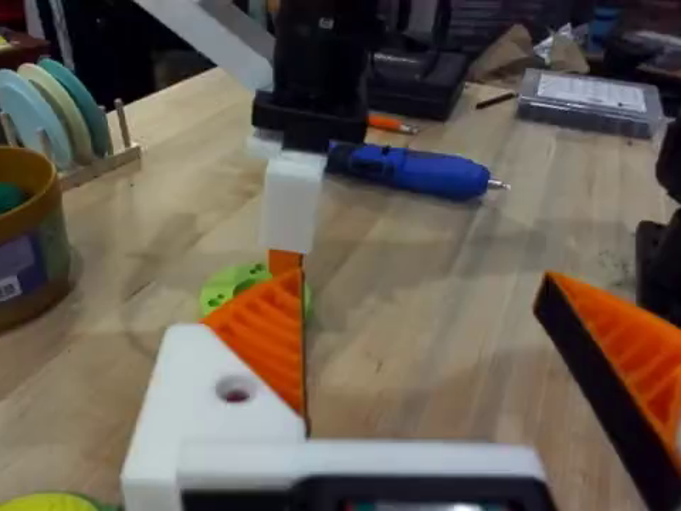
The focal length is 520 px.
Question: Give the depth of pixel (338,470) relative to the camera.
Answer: 103 millimeters

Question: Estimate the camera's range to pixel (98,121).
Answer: 571 millimeters

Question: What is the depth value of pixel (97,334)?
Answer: 388 millimeters

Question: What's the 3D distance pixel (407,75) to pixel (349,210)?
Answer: 320 millimeters

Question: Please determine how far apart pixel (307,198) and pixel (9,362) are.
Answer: 252 millimeters

